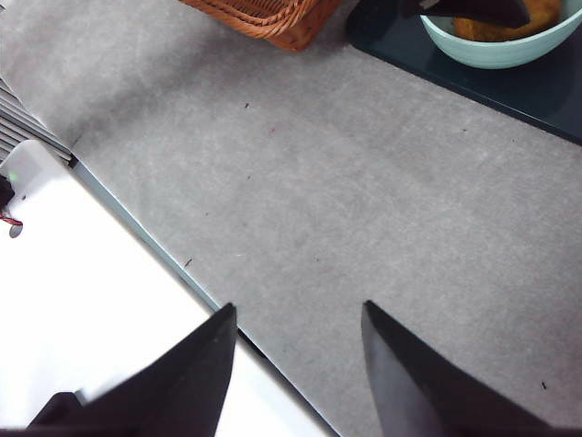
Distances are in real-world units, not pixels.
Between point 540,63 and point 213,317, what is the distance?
1.036 ft

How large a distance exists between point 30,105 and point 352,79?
415mm

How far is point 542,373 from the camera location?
0.808 ft

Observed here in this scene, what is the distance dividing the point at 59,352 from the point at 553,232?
41.2cm

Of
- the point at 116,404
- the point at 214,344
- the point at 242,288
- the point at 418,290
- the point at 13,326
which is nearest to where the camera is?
the point at 116,404

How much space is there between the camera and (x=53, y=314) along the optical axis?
39.8 centimetres

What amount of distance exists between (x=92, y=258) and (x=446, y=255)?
32.1 cm

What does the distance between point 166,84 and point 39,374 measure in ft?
1.016

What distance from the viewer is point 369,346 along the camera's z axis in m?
0.109

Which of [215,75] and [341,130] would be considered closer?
[341,130]

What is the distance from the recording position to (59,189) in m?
0.455

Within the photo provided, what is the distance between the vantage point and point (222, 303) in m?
0.339

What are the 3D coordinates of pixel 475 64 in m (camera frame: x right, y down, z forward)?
(0.133, -0.110, 0.297)

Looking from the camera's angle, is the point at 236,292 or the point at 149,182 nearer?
the point at 236,292

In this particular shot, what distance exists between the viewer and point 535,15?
27.5cm

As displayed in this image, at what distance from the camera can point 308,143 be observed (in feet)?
1.181

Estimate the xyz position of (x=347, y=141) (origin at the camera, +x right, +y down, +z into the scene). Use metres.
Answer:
(0.047, -0.065, 0.347)

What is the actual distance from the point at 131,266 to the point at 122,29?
1.009 feet

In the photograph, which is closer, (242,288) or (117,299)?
(242,288)

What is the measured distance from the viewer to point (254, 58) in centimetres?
41.6

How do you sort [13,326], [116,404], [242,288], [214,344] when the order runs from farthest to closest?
1. [13,326]
2. [242,288]
3. [214,344]
4. [116,404]

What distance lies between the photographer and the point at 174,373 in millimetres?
83

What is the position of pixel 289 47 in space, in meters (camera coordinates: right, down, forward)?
(-0.002, -0.161, 0.392)
